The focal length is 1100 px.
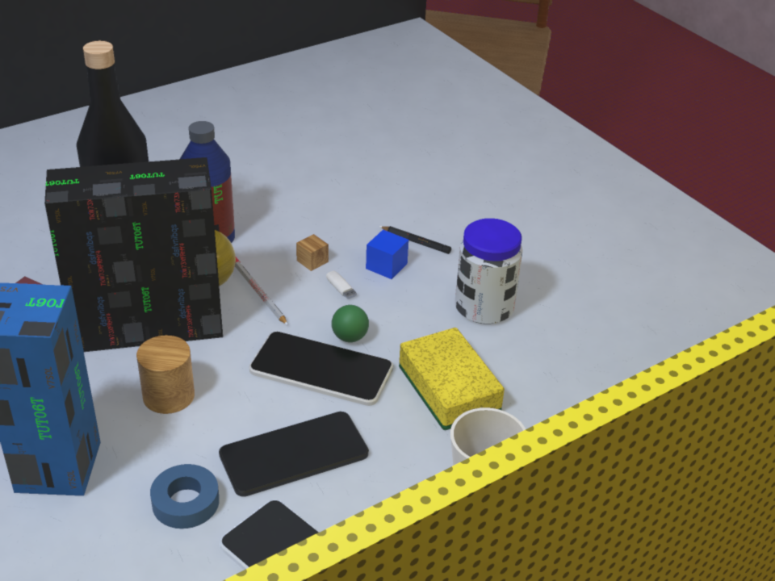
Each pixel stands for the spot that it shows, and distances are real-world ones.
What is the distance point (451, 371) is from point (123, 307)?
363mm

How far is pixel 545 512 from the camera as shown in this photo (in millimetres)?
622

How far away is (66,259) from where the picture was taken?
1146mm

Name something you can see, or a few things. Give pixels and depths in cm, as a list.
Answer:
- phone (292, 453): 111.2 cm

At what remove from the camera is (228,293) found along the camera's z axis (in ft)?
4.324

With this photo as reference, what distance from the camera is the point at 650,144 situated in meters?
3.436

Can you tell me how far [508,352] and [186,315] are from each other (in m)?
0.365

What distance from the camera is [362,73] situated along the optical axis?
1.757 metres

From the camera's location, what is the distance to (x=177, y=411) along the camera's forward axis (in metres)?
1.162

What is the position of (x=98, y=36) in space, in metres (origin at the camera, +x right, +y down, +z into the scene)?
(-0.419, -0.367, 1.595)

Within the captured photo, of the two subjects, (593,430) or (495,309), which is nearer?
(593,430)

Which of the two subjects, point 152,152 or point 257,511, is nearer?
point 257,511

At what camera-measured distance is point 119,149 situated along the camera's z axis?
119.4cm

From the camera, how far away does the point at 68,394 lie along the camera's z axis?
1.000 m

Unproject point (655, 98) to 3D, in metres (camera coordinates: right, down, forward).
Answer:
(0.890, -0.640, 3.666)

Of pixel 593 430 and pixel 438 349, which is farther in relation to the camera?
pixel 438 349

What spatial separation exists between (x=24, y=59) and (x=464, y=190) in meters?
0.645

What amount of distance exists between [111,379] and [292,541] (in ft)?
0.997
